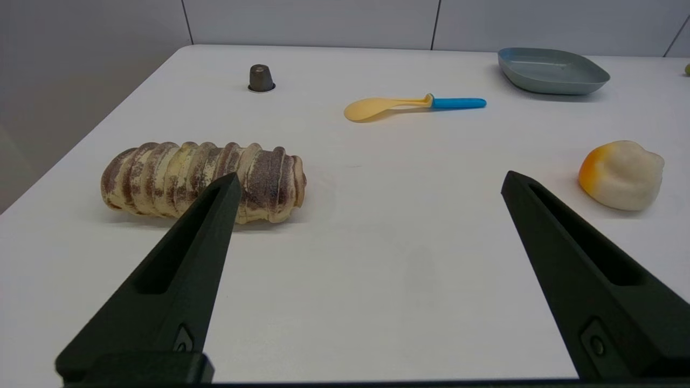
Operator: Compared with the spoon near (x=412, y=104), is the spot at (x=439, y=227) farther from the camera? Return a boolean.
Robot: False
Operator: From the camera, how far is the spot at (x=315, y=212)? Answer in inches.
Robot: 10.9 in
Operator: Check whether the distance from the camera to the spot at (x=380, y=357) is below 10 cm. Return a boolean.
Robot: False
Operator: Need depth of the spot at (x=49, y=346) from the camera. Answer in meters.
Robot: 0.190 m
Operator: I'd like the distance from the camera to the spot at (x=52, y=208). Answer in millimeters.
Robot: 271 mm
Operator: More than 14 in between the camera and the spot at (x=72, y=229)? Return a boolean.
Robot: False
